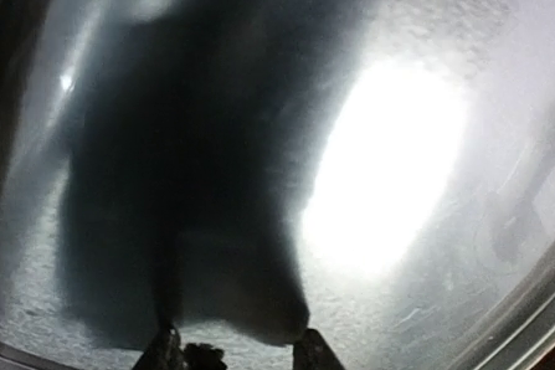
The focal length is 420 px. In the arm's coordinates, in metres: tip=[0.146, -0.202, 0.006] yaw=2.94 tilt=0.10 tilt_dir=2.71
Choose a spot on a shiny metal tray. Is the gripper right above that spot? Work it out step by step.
Shiny metal tray: pixel (282, 72)
Going straight down, the gripper lands at: (238, 343)
Gap right in the picture ~ 0.005 m
Gap up in the picture ~ 0.068 m
Picture right, in the arm's axes = (cos(yaw), sin(yaw)) = (cos(2.94), sin(2.94)) = (-0.980, 0.200)
Picture up, in the arm's axes = (-sin(yaw), cos(yaw)) = (-0.200, -0.980)
Move = gap right * picture right + gap up * picture up = 0.005 * (-0.980, 0.200) + 0.068 * (-0.200, -0.980) = (-0.019, -0.066) m
Target = tip + move = (0.146, -0.202) + (-0.019, -0.066) = (0.127, -0.268) m
Distance to move = sqrt((-0.019)**2 + (-0.066)**2) = 0.069 m
Lined up (within 0.02 m)? 0.069 >= 0.02, so no
